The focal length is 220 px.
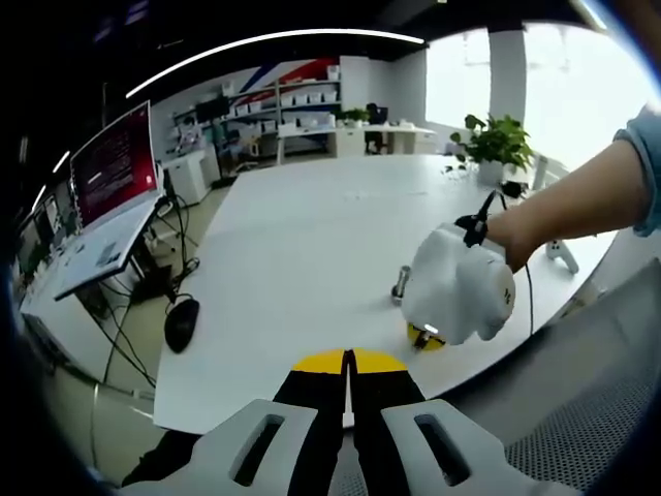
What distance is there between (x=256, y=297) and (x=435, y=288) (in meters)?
0.327

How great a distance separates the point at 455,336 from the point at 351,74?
5.893m

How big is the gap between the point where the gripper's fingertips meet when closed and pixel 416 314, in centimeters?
5.7

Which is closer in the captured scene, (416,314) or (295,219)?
(416,314)

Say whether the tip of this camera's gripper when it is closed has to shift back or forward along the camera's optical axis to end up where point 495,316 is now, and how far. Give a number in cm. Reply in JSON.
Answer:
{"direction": "back", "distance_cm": 2.7}

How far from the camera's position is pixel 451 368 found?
0.800 ft

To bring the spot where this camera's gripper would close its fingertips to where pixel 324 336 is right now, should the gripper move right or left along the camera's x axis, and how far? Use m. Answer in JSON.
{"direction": "left", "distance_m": 0.025}

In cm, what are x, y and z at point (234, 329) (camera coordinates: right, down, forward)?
(-17.8, 12.8, 31.1)

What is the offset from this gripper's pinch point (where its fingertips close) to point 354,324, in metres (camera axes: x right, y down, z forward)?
(0.019, 0.061, 0.194)

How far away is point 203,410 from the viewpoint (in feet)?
0.633

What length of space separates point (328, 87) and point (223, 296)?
5.667m

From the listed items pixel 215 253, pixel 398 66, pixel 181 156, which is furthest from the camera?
pixel 398 66

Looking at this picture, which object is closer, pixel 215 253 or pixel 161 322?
pixel 215 253

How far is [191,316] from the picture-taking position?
30.8 centimetres

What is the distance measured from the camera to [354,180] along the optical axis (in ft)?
2.727

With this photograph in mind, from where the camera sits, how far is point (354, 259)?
442 millimetres

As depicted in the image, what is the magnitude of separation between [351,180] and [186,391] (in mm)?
833

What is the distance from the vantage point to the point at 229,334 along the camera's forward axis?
0.993 ft

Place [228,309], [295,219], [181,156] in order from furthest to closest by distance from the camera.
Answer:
[181,156], [295,219], [228,309]

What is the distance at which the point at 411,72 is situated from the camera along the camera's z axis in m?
3.478

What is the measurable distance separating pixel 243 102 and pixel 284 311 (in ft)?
19.540

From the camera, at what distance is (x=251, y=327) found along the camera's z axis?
12.47 inches

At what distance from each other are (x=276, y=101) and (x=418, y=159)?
16.115 feet

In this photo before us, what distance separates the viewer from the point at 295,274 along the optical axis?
414 millimetres

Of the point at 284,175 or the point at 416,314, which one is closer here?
the point at 416,314

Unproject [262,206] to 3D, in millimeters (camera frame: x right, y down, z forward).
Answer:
(-269, -149, 683)

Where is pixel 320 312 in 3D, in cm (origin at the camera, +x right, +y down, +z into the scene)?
(-3.7, 9.8, 34.0)
